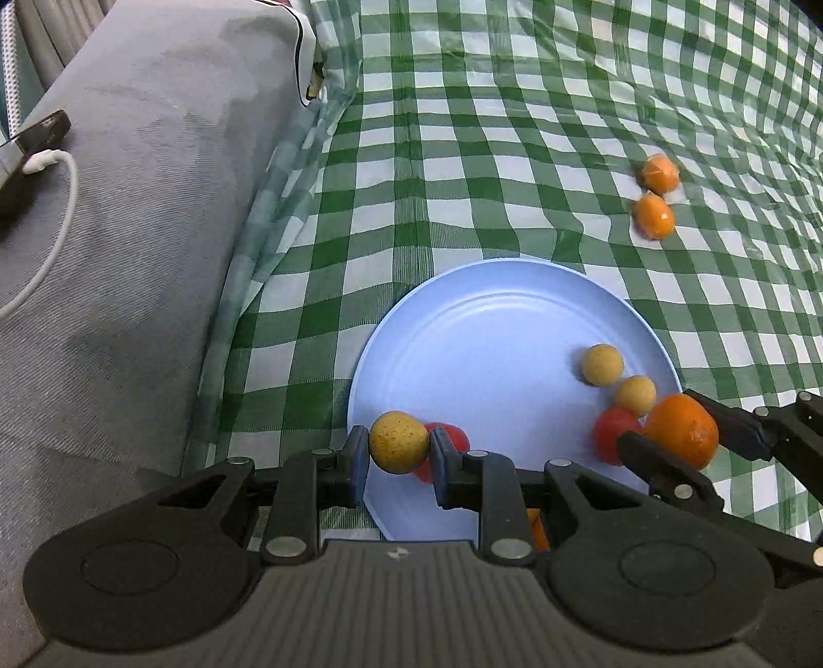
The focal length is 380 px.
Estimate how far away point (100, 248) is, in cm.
12.2
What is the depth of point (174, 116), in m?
0.163
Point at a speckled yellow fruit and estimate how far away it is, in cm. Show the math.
Location: (398, 439)
Opposite edges: (399, 411), (399, 474)
Size in the image = 474 - 411 = 63 px
True size: about 2.4 cm
Depth = focal length * true size / size in the image = 380 * 2.4 / 63 = 14.5 cm
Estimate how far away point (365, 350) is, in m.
0.200
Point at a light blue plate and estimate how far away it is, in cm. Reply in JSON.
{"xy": [481, 351], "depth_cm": 21.9}
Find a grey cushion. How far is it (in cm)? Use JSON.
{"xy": [175, 100], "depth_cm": 16.4}
